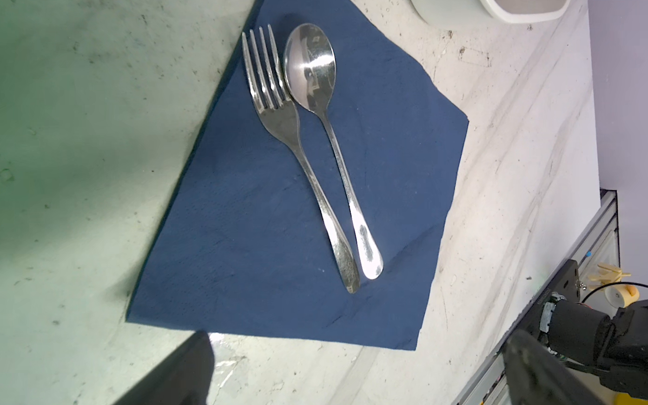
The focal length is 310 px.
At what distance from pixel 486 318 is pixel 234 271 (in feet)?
0.902

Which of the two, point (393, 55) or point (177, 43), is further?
point (393, 55)

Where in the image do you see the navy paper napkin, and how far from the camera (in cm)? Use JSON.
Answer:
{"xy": [264, 211], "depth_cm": 18.6}

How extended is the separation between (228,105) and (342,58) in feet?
0.262

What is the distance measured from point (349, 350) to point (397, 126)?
6.15 inches

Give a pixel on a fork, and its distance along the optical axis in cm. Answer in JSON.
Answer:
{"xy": [293, 139], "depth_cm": 18.8}

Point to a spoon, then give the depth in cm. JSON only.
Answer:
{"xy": [312, 61], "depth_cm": 17.9}

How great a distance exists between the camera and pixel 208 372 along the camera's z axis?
10.5 centimetres

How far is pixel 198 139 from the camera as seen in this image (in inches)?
6.52

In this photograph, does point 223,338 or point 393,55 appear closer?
point 223,338

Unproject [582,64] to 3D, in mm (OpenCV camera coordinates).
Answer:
(381, -190, 402)

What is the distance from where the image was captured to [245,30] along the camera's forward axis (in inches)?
6.68

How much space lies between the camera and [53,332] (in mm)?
151

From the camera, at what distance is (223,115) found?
16.9cm

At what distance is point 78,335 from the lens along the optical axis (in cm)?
15.6

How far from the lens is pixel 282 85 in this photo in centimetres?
17.8

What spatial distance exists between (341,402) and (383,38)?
0.800ft

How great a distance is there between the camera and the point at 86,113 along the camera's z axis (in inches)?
5.70

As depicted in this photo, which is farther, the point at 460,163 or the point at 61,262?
the point at 460,163

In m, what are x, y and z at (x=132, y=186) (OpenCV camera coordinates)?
(-0.086, -0.008, 0.157)
